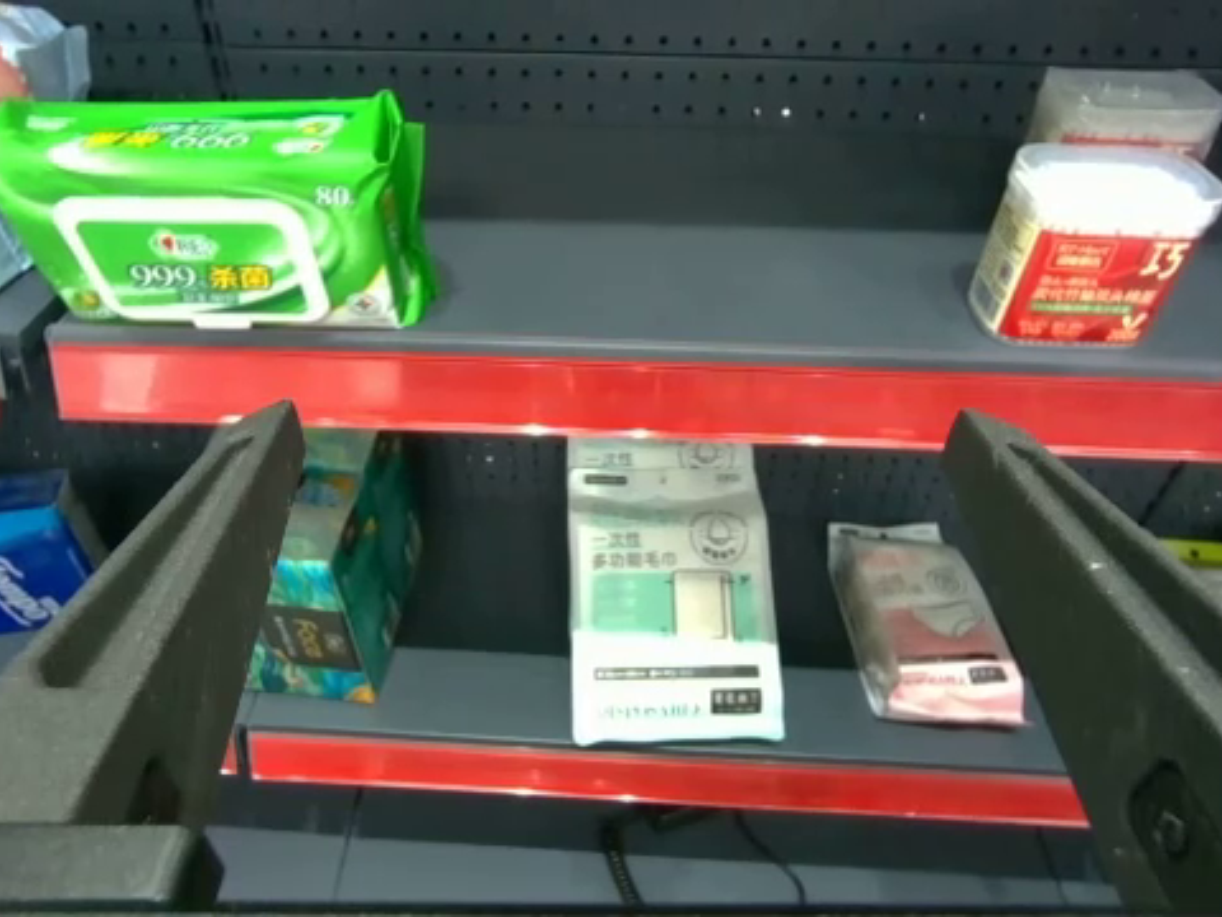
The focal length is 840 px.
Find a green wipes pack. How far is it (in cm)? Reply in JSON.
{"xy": [220, 215], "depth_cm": 37.0}
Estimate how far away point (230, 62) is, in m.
0.627
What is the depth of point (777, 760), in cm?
67.9
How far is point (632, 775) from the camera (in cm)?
69.0
